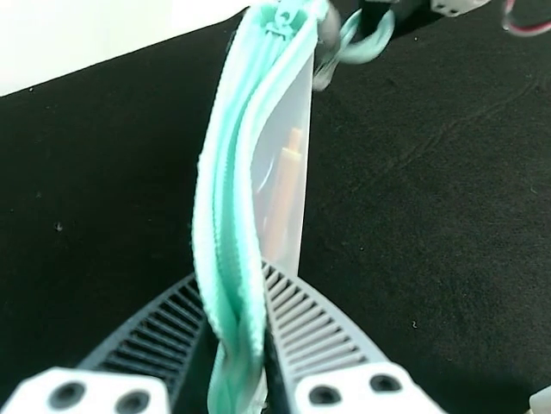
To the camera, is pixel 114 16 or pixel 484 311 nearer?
pixel 484 311

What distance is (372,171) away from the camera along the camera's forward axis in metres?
0.32

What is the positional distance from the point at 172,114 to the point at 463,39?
0.991 ft

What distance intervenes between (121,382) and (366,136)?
30.1 centimetres

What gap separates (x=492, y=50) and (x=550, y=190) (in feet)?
0.52

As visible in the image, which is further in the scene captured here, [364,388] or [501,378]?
[501,378]

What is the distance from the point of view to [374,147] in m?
0.33

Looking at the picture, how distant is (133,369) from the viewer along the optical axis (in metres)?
0.08

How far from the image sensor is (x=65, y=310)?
0.27m

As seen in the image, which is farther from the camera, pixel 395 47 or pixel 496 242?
pixel 395 47

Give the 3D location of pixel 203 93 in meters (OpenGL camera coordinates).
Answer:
(-0.057, 0.098, -0.355)

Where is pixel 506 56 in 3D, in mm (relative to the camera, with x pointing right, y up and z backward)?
(240, 145, -392)

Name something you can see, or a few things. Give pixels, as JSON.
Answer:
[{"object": "slider", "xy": [280, 17]}]

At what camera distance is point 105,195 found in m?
0.31

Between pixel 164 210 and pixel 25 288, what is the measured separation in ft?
0.36

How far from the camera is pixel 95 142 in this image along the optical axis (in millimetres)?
329

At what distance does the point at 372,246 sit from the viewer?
296 mm

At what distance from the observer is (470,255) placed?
297 millimetres
